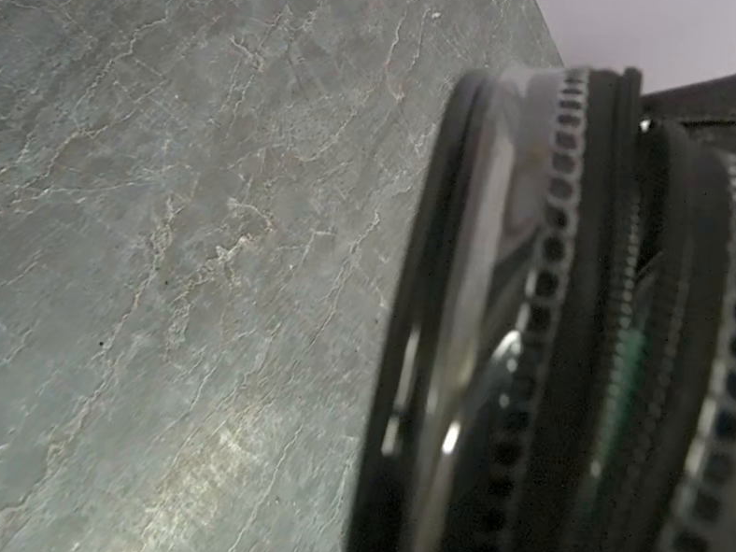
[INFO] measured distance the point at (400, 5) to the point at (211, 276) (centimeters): 24.9
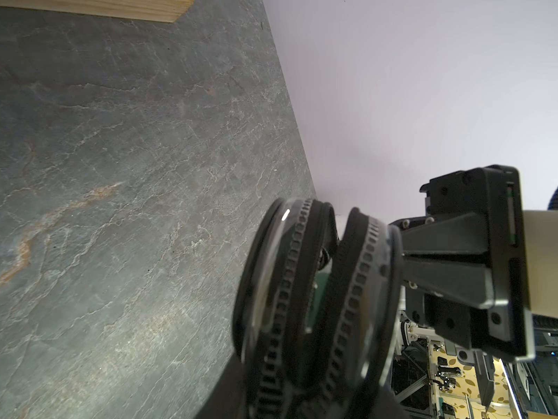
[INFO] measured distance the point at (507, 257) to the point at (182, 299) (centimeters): 33.3
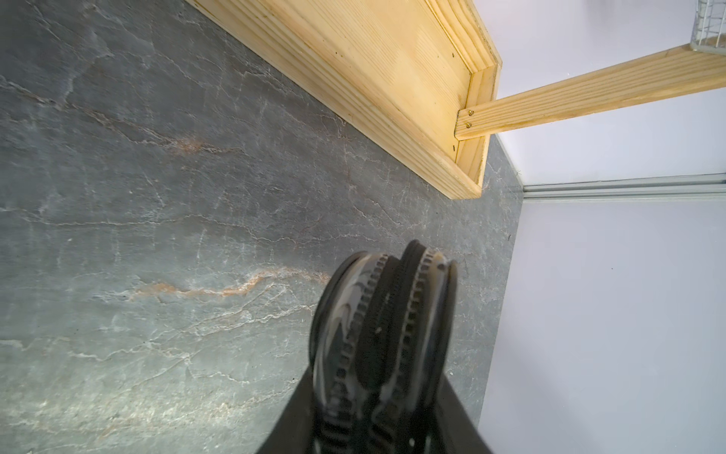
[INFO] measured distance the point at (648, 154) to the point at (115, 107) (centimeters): 82.6
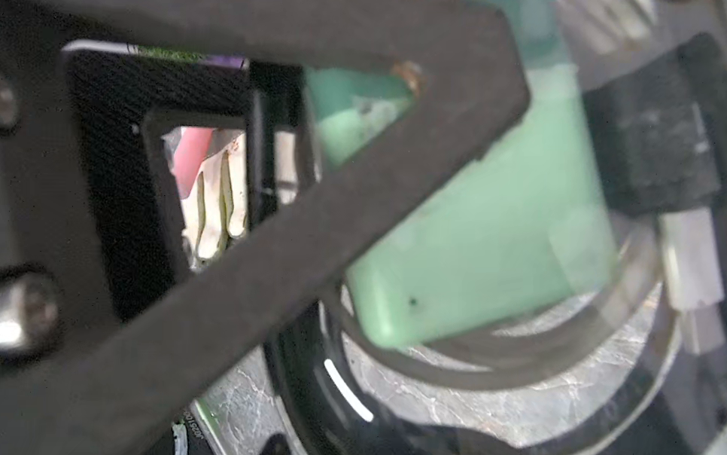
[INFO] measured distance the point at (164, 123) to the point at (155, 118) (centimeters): 0.2
